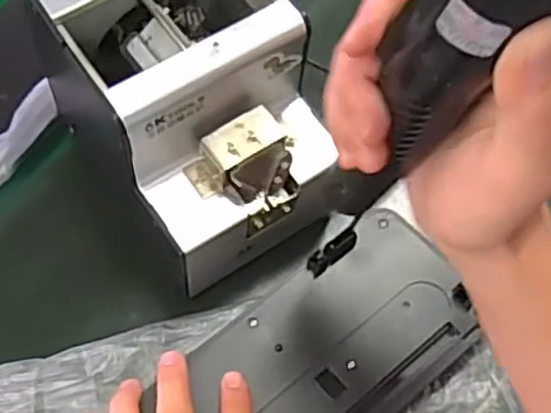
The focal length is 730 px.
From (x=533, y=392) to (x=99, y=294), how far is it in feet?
0.928

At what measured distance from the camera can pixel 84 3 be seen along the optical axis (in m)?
0.420

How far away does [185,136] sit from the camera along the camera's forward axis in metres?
0.448

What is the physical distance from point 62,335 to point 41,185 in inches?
4.31

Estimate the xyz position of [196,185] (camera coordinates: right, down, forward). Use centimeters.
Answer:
(-4.9, -1.2, 44.7)

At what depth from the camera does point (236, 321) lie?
47.1 cm

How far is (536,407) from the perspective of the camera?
381 millimetres

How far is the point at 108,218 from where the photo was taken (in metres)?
0.510

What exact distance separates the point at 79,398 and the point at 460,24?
1.073 feet

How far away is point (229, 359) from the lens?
0.462 m

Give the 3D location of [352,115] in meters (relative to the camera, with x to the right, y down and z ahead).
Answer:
(0.031, -0.037, 0.309)

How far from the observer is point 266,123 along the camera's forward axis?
1.457 feet

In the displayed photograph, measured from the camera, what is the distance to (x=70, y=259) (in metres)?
0.502

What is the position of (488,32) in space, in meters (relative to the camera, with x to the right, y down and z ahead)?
(0.067, -0.055, 0.246)

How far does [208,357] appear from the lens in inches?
18.16
